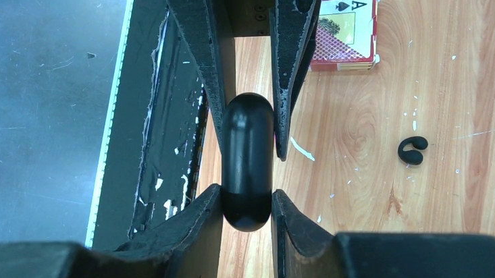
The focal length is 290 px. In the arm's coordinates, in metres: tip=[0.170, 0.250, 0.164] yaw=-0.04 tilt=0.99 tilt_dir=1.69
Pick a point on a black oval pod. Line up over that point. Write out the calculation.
Black oval pod: at (248, 113)
Where the gripper would land: (246, 193)
Offset right in the image ≈ 0.007 m
Offset up in the image ≈ 0.036 m
Image right, in the arm's axes = (cos(yaw), sin(yaw)) = (cos(-0.04), sin(-0.04)) = (0.999, -0.040)
Image up, in the arm's axes = (-sin(yaw), cos(yaw)) = (0.040, 0.999)
Move = offset right * image right + offset up * image up = 0.007 * (0.999, -0.040) + 0.036 * (0.040, 0.999) = (0.008, 0.036) m
New position = tip + move = (0.170, 0.250) + (0.008, 0.036) = (0.178, 0.286) m
Length of the move = sqrt(0.008^2 + 0.036^2) = 0.037 m
Lined up before the move (within 0.02 m)? 0.037 >= 0.02, so no
